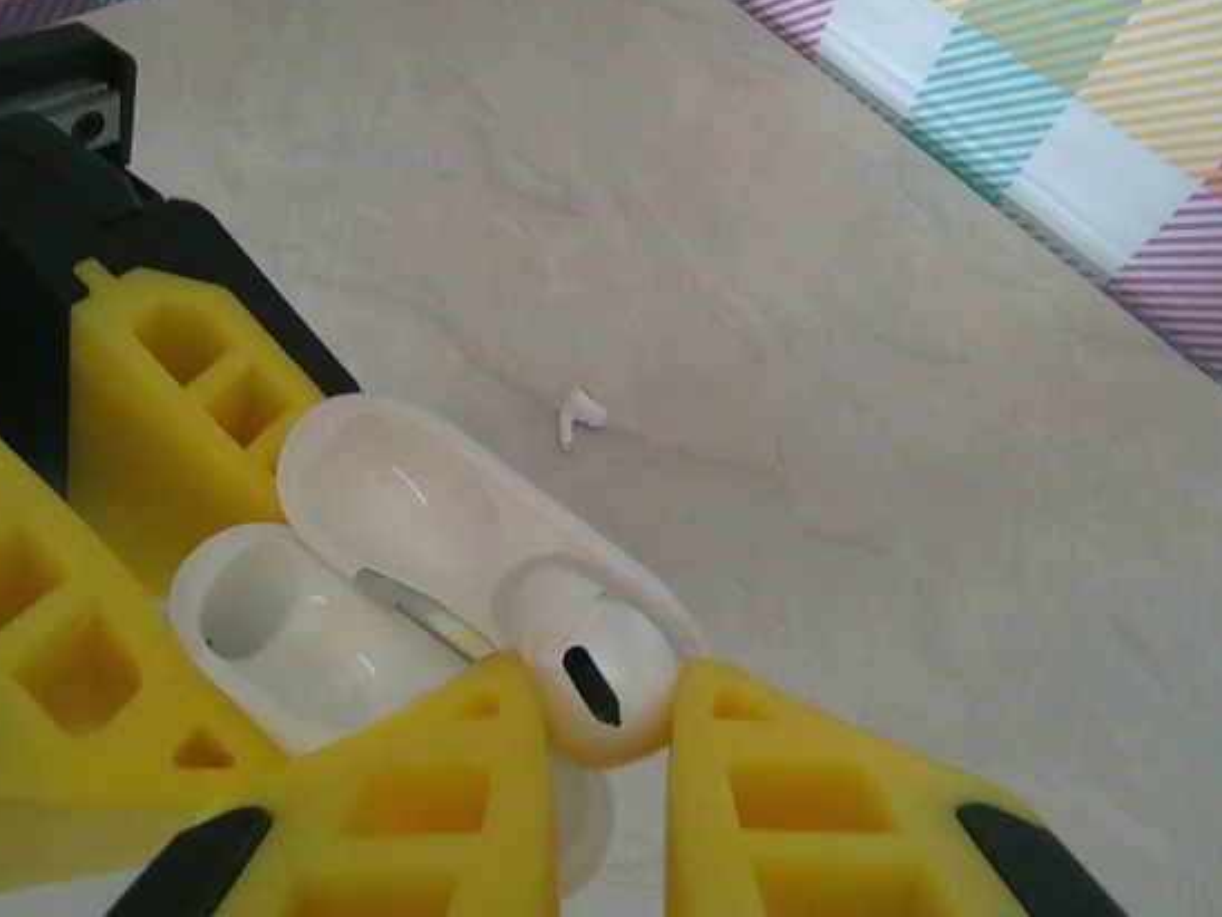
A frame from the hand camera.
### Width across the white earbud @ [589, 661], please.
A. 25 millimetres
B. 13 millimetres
B

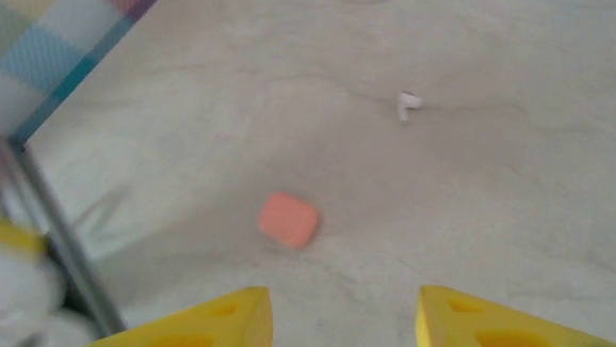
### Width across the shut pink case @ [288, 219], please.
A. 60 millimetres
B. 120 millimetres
A

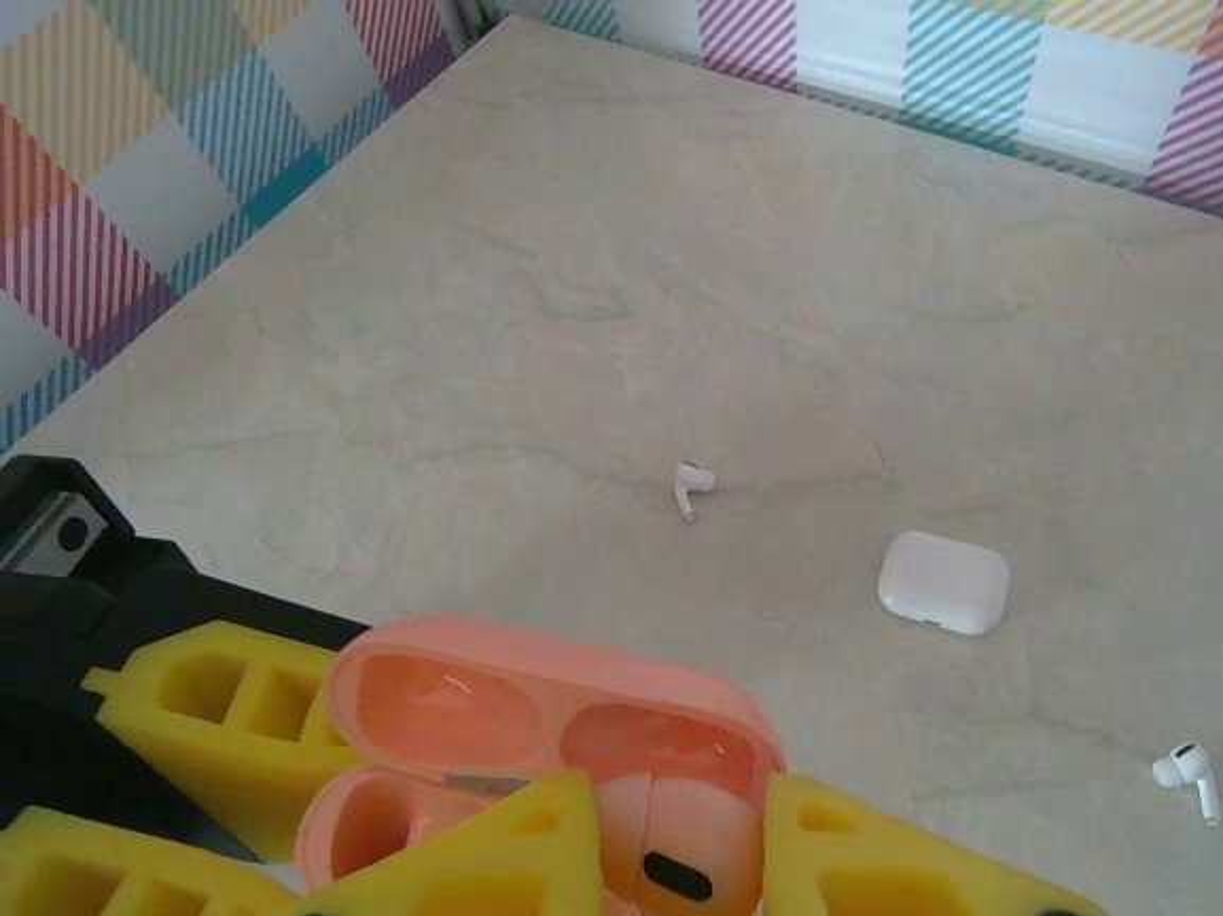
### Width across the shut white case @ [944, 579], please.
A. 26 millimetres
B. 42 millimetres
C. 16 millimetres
B

